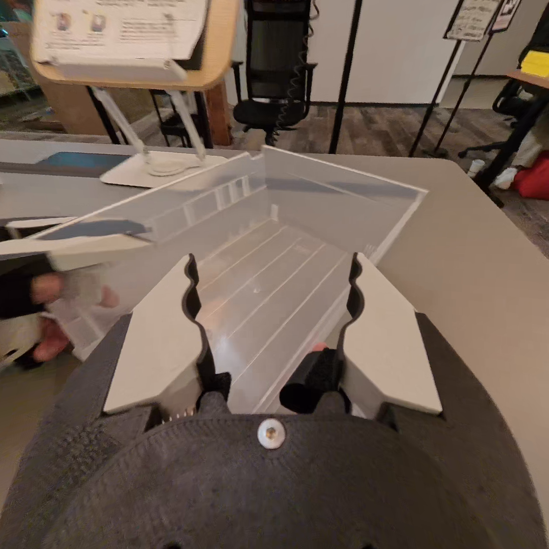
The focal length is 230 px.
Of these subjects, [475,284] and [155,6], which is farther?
[155,6]

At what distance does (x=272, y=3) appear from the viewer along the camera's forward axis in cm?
157.5

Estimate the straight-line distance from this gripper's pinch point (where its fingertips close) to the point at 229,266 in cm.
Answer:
16.2

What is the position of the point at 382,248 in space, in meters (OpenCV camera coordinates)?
(0.078, -0.019, 0.167)

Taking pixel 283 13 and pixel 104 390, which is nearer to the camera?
pixel 104 390

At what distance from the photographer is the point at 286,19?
1.611 metres

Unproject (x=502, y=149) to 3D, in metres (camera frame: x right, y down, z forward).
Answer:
(1.733, -0.947, 1.748)

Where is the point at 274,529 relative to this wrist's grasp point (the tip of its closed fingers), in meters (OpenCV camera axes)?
(0.000, 0.057, -0.115)

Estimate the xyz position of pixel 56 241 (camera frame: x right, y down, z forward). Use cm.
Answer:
(-15.6, -2.4, 16.5)

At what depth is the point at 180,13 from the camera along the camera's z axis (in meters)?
0.333

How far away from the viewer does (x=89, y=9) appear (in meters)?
0.356

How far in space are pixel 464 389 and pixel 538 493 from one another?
0.197 meters

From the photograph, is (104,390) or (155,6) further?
(155,6)

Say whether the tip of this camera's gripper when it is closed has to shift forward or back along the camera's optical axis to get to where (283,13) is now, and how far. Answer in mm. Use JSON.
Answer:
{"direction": "forward", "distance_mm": 1441}

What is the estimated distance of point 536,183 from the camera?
1.768 m

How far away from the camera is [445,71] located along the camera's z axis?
1.328m

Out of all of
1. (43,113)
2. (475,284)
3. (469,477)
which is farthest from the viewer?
(43,113)

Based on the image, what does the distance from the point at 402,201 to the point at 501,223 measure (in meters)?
0.285

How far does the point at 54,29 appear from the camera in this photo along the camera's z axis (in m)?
0.366

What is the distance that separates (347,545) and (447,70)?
2.013 metres

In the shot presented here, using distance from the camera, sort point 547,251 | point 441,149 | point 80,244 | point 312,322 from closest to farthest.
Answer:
point 80,244 < point 312,322 < point 547,251 < point 441,149

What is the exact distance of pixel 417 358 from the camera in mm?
70

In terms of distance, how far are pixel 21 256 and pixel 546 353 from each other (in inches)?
17.10

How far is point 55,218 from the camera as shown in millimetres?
209

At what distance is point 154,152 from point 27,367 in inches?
20.24

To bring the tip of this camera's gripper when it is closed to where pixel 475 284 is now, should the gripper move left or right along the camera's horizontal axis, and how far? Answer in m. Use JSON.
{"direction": "right", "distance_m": 0.243}

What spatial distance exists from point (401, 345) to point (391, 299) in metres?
0.024
